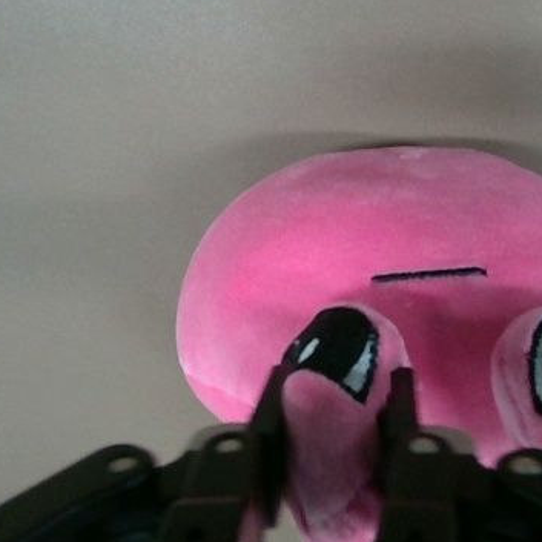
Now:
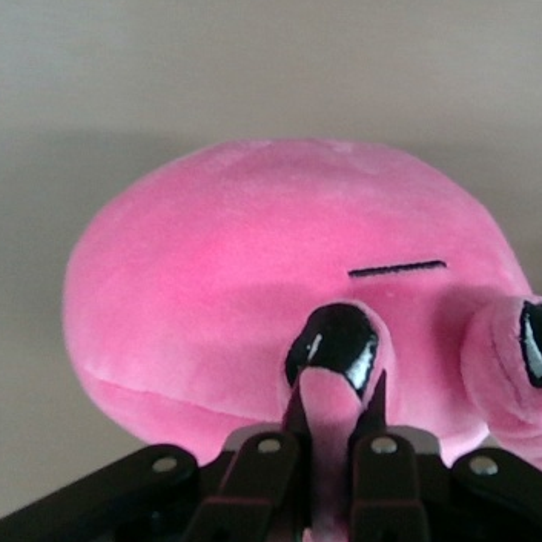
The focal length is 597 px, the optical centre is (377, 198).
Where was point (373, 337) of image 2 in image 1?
moved
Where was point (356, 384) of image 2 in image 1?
moved
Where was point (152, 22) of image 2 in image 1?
out of view
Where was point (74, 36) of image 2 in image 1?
[449, 2]
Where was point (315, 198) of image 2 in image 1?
moved
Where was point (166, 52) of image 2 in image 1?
out of view
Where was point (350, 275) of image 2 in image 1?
moved
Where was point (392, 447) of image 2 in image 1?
on the gripper
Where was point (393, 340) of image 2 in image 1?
moved
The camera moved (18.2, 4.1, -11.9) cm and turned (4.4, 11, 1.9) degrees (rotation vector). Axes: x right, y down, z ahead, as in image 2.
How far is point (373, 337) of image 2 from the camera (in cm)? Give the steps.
In image 1: it moved, so can't triangulate
Estimated depth: about 14.8 cm
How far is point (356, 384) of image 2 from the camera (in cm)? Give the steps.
In image 1: it moved, so can't triangulate
Estimated depth: about 13.5 cm
